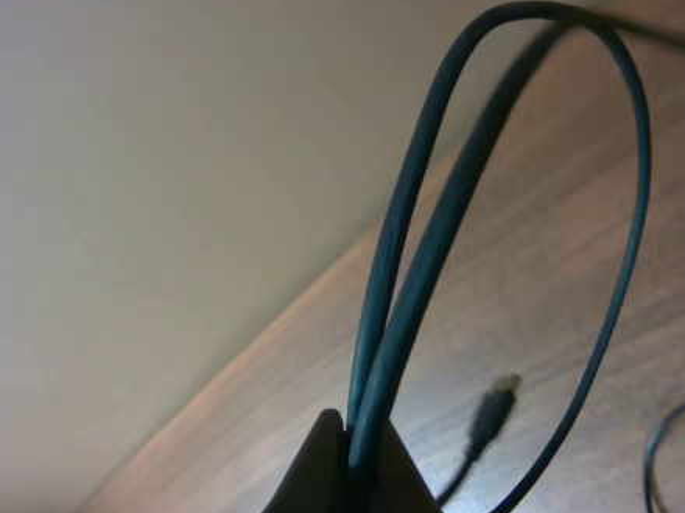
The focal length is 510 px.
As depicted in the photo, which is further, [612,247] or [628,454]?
[612,247]

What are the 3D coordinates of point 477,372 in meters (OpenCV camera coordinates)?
(0.107, 0.092, 0.400)

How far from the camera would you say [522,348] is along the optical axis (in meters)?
0.375

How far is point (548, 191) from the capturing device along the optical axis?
1.297 ft

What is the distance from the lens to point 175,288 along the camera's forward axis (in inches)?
23.47

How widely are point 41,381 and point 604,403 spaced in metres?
0.684

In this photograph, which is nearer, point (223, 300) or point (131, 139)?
point (131, 139)

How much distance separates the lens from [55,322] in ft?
1.974

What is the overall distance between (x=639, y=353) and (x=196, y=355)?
560 mm

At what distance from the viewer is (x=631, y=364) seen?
313 millimetres

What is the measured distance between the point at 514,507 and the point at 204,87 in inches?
15.48

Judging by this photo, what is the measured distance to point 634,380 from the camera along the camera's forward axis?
12.18 inches

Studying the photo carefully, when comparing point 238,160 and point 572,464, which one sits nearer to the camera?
point 572,464

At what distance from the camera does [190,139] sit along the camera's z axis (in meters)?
0.448

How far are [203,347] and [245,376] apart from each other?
2.96 inches

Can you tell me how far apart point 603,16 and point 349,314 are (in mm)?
360

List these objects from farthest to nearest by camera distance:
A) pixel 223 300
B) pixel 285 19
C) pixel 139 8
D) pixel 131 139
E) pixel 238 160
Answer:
pixel 223 300 > pixel 238 160 > pixel 131 139 > pixel 285 19 > pixel 139 8

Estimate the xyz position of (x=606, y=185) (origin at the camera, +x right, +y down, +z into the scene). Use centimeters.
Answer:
(19.2, -5.2, 35.9)

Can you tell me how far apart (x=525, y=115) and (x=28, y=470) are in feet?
3.114

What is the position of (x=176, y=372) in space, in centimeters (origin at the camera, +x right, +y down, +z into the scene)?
(-23.6, 16.5, 72.9)

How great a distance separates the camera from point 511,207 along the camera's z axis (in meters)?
0.419

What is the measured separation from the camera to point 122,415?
794 millimetres

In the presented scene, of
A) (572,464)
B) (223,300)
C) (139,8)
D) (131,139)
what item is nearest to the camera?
(572,464)
